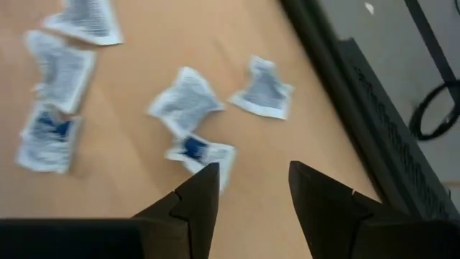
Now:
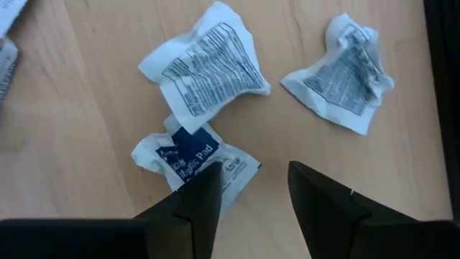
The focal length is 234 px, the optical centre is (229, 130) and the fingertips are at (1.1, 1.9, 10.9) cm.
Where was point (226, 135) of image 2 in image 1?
[209, 137]
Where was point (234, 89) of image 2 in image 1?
[203, 110]
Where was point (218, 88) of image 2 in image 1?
[194, 112]
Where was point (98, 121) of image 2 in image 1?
[130, 151]
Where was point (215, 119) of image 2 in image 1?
[197, 130]
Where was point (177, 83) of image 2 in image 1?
[171, 115]
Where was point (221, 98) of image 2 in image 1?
[197, 117]
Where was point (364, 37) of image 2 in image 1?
[266, 66]
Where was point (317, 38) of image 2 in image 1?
[242, 72]
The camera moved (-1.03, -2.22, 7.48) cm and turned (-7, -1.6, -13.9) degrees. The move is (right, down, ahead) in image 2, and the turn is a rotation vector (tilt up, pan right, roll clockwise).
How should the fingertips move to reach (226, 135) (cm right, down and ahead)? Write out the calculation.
Match in image 1: (209, 137)
Lens distortion: small
Without the rotation = (209, 137) rotated by (7, 1.6, 13.9) degrees = (218, 104)
Disparity in y = 104 - 135 = -31 px
Pixels from centre = 104 - 130 = -26 px
Depth = (focal length × move down - pixels from centre × move ahead) / disparity = (234 × (-2.22) - (-26) × 7.48) / (-31) = (-519.48 - (-194.48)) / (-31) = -325 / (-31) = 10.5 cm
Right of the camera = (x - centre x) × depth / focal length = (226 - 229) × 10.5 / 234 = -0.1 cm
Down from the camera = (y - centre y) × depth / focal length = (135 - 130) × 10.5 / 234 = 0.2 cm
Offset = (right, down, depth) - fingertips = (-0.1, 0.2, 10.5) - (1.1, 1.9, 10.9) = (-1.2, -1.7, -0.4) cm
Between the fingers? maybe
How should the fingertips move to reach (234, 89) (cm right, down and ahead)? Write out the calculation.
Match in image 1: (203, 110)
Lens distortion: small
Without the rotation = (203, 110) rotated by (7, 1.6, 13.9) degrees = (218, 76)
Disparity in x = 218 - 234 = -16 px
Pixels from centre = 218 - 229 = -11 px
Depth = (focal length × move right - pixels from centre × move ahead) / disparity = (234 × (-1.03) - (-11) × 7.48) / (-16) = (-241.02 - (-82.28)) / (-16) = -158.74 / (-16) = 9.9 cm
Right of the camera = (x - centre x) × depth / focal length = (234 - 229) × 9.9 / 234 = 0.2 cm
Down from the camera = (y - centre y) × depth / focal length = (89 - 130) × 9.9 / 234 = -1.7 cm
Offset = (right, down, depth) - fingertips = (0.2, -1.7, 9.9) - (1.1, 1.9, 10.9) = (-0.9, -3.6, -1.0) cm
Between the fingers? no
